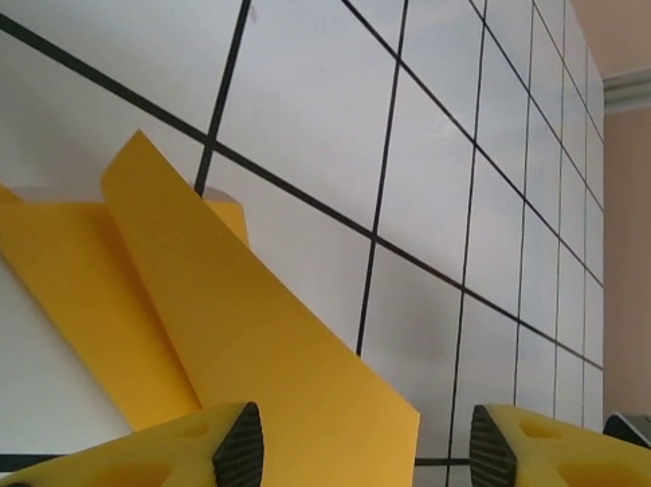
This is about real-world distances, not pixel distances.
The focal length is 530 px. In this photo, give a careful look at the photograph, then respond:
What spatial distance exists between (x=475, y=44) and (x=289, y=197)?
0.231 metres

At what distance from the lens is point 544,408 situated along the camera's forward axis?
42.9 cm

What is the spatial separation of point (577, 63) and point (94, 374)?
0.634 m

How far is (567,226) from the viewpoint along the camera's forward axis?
52.2 cm

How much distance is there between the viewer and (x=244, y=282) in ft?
0.489

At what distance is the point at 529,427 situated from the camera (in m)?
0.078

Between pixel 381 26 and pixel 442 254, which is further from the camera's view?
pixel 442 254

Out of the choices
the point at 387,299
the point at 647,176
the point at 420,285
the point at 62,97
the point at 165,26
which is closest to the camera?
the point at 62,97

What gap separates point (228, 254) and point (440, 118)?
8.08 inches

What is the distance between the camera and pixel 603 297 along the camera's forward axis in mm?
629

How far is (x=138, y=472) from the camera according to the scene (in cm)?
7.4

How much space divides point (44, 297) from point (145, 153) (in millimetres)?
45

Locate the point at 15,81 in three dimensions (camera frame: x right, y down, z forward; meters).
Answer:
(-0.076, -0.040, 0.134)

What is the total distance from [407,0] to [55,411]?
0.855ft

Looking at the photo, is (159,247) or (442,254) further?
(442,254)

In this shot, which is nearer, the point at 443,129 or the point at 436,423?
the point at 436,423

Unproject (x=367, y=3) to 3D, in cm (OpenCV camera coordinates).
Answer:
(2.1, -11.9, 25.9)

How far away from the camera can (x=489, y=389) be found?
346mm

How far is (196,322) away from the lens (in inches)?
6.03

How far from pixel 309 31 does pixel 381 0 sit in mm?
69

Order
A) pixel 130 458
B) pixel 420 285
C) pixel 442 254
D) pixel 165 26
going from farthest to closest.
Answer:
pixel 442 254
pixel 420 285
pixel 165 26
pixel 130 458

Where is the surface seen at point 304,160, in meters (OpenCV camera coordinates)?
(-0.008, -0.034, 0.216)

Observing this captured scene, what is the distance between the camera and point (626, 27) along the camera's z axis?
65.6cm
